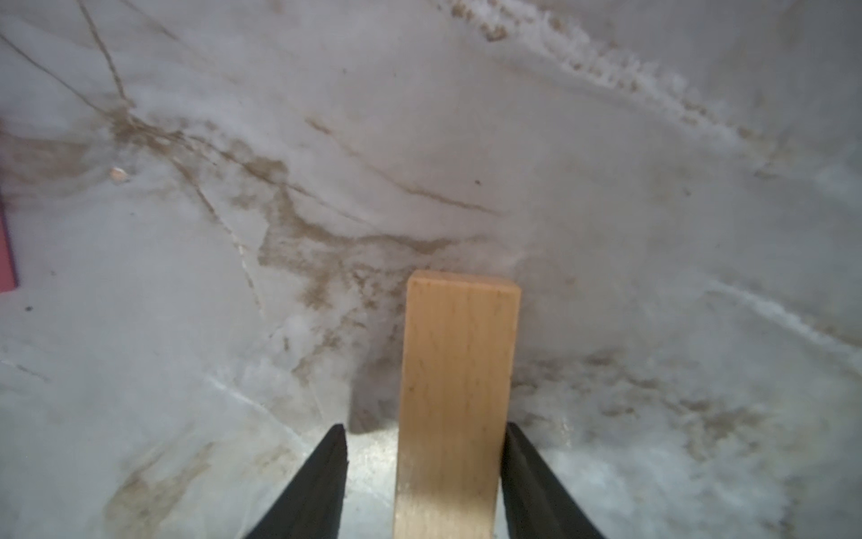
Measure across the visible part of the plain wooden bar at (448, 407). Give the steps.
True size ≈ 2.9 cm
Opposite edges: (400, 403), (506, 413)
Size in the image = √((506 − 400)² + (413 − 403)²) = 106 px
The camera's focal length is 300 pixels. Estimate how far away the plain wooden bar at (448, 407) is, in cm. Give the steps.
Depth = focal length × true size / size in the image = 300 × 2.9 / 106 = 8.2 cm
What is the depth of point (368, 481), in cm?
10.4
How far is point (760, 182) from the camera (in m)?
0.082
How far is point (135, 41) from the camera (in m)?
0.090
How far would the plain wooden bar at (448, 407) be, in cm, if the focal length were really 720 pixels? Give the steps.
Depth = focal length × true size / size in the image = 720 × 2.9 / 106 = 19.7 cm
